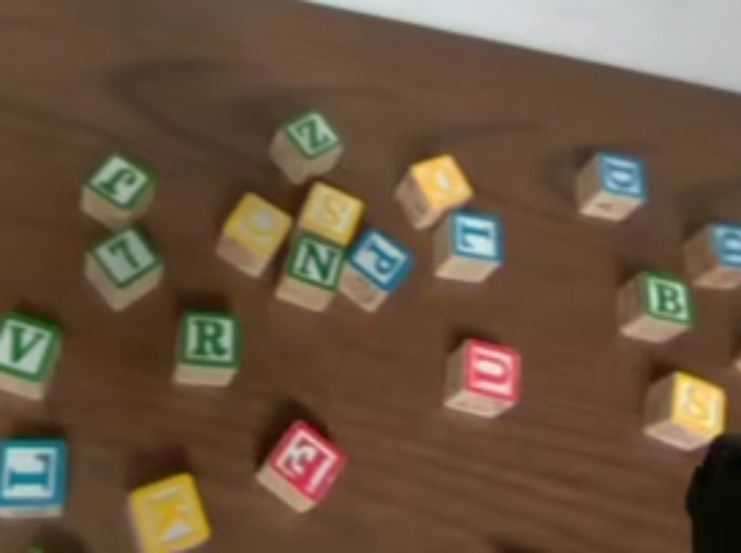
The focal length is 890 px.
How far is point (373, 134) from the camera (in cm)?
57.5
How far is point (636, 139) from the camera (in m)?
0.61
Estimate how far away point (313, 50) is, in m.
0.60
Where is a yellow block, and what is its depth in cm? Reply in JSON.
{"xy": [169, 516], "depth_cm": 40.7}
